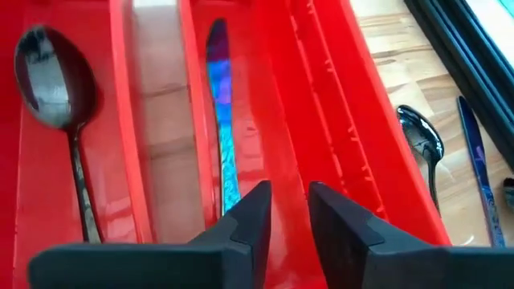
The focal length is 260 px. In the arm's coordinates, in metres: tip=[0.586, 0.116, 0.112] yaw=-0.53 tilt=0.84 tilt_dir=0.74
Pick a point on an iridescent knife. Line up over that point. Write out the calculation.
Iridescent knife: pixel (221, 120)
Where the gripper would land: (234, 223)
Offset right in the image ~ -0.016 m
Offset up in the image ~ 0.077 m
Image right, in the arm's axes = (cos(yaw), sin(yaw)) = (cos(-0.53), sin(-0.53)) = (0.863, -0.506)
Image up, in the arm's axes = (-sin(yaw), cos(yaw)) = (0.506, 0.863)
Move = offset right * image right + offset up * image up = -0.016 * (0.863, -0.506) + 0.077 * (0.506, 0.863) = (0.025, 0.075) m
Goal = tip + move = (0.586, 0.116) + (0.025, 0.075) = (0.611, 0.191) m
Distance to move = sqrt(0.025**2 + 0.075**2) = 0.079 m
Lined up to begin with (within 0.02 m)? 0.079 >= 0.02, so no
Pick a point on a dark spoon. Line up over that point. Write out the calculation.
Dark spoon: pixel (49, 88)
Where the gripper would land: (234, 223)
Offset right in the image ~ -0.126 m
Offset up in the image ~ 0.071 m
Image right, in the arm's axes = (cos(yaw), sin(yaw)) = (cos(-0.53), sin(-0.53)) = (0.863, -0.506)
Image up, in the arm's axes = (-sin(yaw), cos(yaw)) = (0.506, 0.863)
Move = offset right * image right + offset up * image up = -0.126 * (0.863, -0.506) + 0.071 * (0.506, 0.863) = (-0.073, 0.125) m
Goal = tip + move = (0.586, 0.116) + (-0.073, 0.125) = (0.513, 0.241) m
Distance to move = sqrt((-0.073)**2 + 0.125**2) = 0.145 m
Lined up to begin with (within 0.02 m)? 0.145 >= 0.02, so no
